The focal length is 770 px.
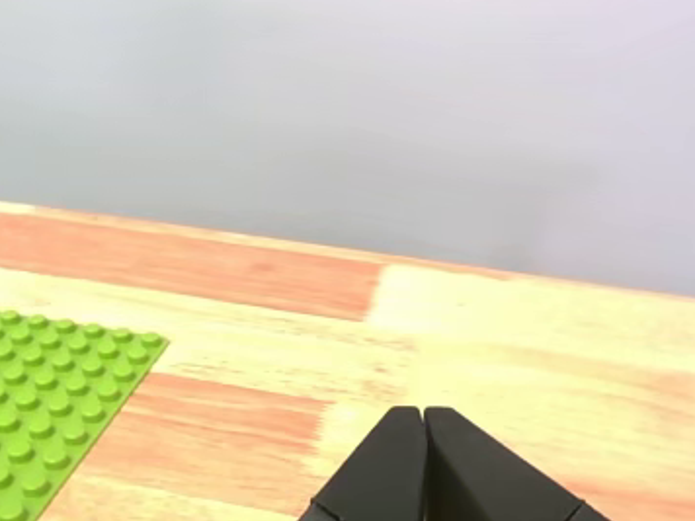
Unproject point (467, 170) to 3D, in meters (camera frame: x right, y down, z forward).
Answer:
(0.154, -0.114, 0.994)

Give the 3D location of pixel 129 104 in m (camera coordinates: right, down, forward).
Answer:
(-0.286, -0.204, 1.029)

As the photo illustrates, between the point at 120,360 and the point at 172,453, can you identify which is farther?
the point at 120,360

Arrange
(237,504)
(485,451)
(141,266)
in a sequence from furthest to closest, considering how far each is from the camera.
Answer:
(141,266) > (237,504) > (485,451)

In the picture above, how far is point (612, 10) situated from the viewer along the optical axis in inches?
34.59

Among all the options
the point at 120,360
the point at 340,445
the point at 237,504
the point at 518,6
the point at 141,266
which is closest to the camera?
the point at 237,504

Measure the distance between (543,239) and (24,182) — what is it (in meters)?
0.73

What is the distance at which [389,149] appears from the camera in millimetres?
1000

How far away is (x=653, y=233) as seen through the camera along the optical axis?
0.98 m

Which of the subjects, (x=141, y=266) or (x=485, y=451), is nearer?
(x=485, y=451)

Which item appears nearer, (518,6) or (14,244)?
(14,244)

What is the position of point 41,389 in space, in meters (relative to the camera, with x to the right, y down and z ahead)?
(-0.148, 0.063, 0.372)

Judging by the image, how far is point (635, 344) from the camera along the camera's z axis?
1.442ft

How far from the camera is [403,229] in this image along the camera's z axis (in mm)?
1048

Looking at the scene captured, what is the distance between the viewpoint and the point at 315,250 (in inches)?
20.62

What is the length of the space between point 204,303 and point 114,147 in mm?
674

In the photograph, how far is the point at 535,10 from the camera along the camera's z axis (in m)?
0.89

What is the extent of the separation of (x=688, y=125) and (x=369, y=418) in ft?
2.34

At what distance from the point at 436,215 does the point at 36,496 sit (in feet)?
2.55

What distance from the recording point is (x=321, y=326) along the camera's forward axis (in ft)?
1.44

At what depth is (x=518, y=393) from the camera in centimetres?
39.2

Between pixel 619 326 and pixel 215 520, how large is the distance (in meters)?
0.27

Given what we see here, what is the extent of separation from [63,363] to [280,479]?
0.443ft
